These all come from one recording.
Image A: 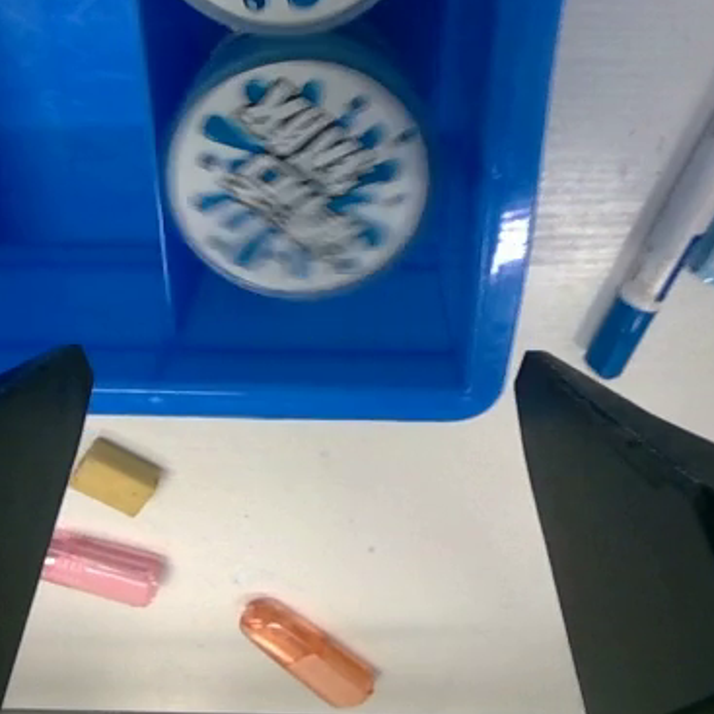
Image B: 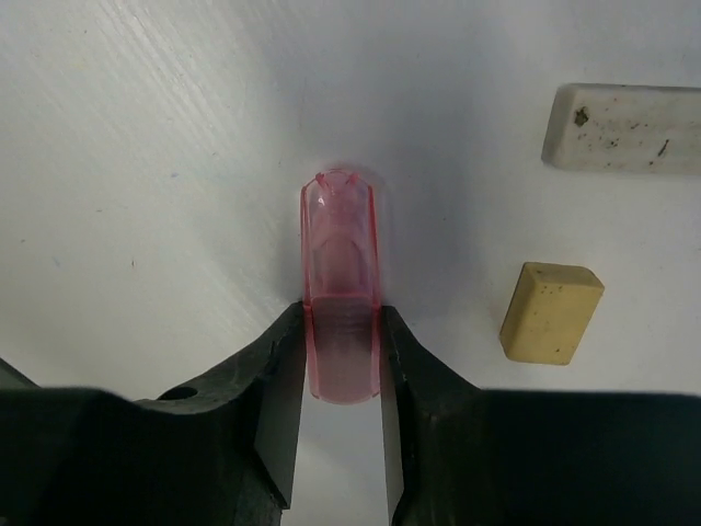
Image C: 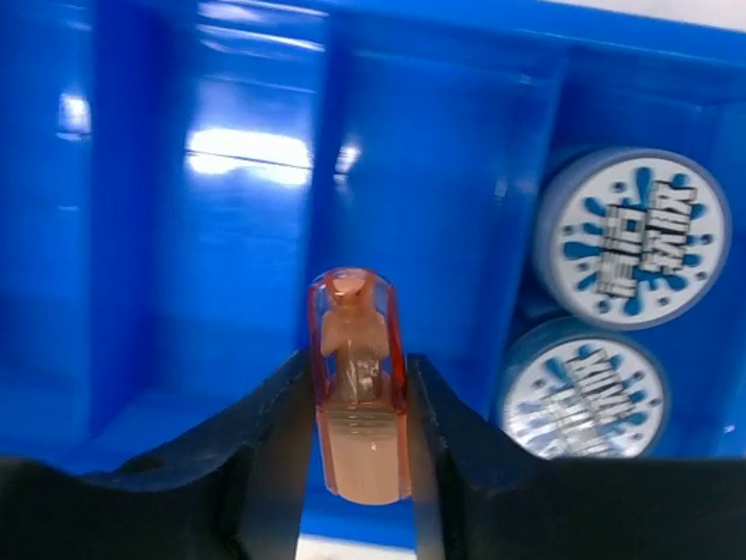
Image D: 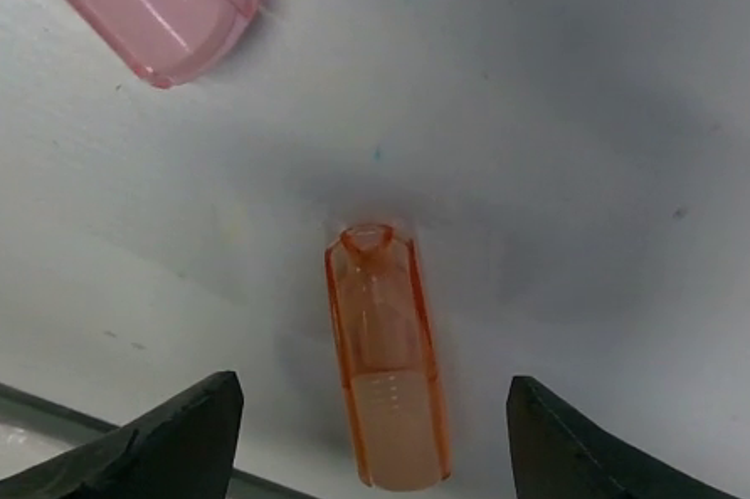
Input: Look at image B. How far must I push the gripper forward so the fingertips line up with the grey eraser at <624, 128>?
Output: about 1.2 cm
